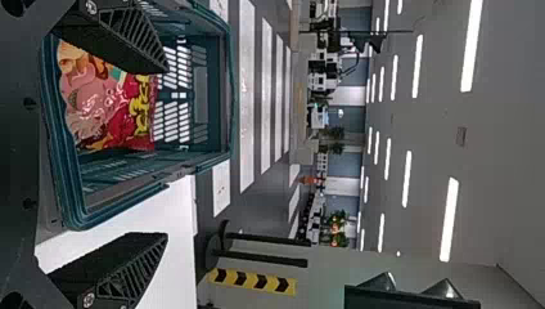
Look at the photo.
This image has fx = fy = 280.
(1) How far back from the lens is the point at x=265, y=76? (in m) Roughly is fine.
Solution: The point at x=265, y=76 appears at a camera distance of 4.1 metres.
(2) For the point at x=431, y=85 and the point at x=298, y=213, whose distance to the camera is larger?
Solution: In this photo, of the point at x=431, y=85 and the point at x=298, y=213, the more distant one is the point at x=298, y=213.
(3) Tell me the distance from the camera to the point at x=428, y=49. (in m) Roughly is fine.
Solution: The camera sees the point at x=428, y=49 at a depth of 5.1 metres.
(4) Is the point at x=363, y=280 or the point at x=395, y=18 the nearer one?
Solution: In this photo, of the point at x=363, y=280 and the point at x=395, y=18, the one closer to the camera is the point at x=363, y=280.
(5) Give me the range from the camera to the point at x=84, y=225. (in m) Roughly is fine.
Solution: The camera depth at the point at x=84, y=225 is 0.2 metres.
